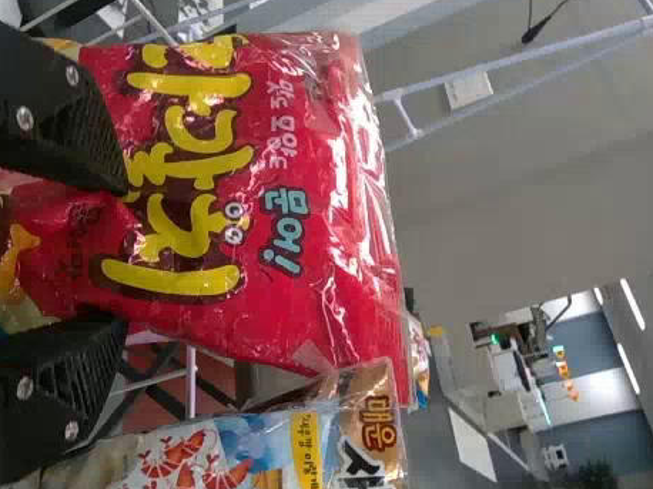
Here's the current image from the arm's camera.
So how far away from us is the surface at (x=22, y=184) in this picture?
182 millimetres
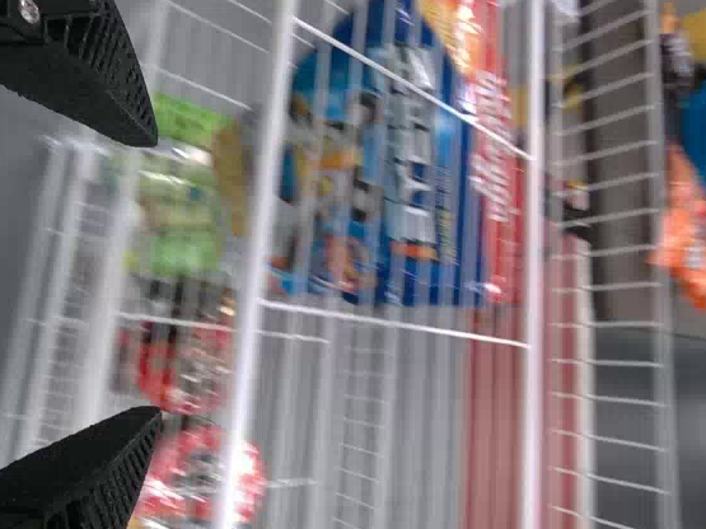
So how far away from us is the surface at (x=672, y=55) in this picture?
1115 millimetres
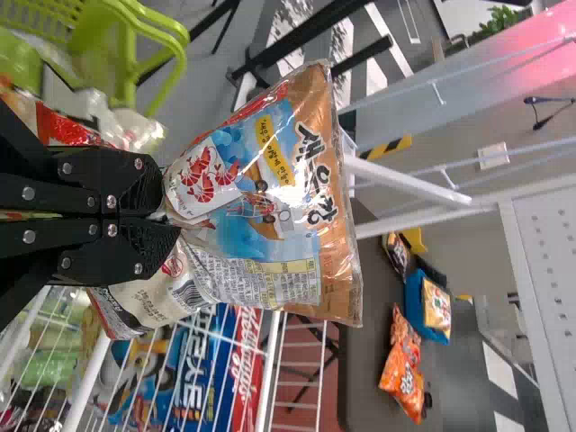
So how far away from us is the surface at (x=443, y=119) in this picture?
1858 millimetres
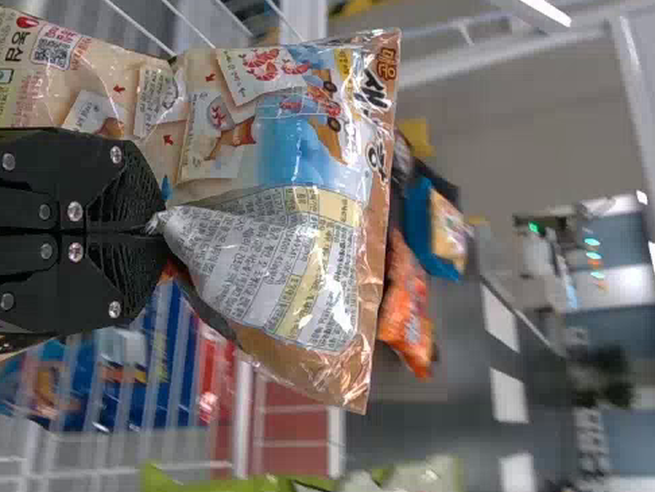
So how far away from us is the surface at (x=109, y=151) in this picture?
147 millimetres
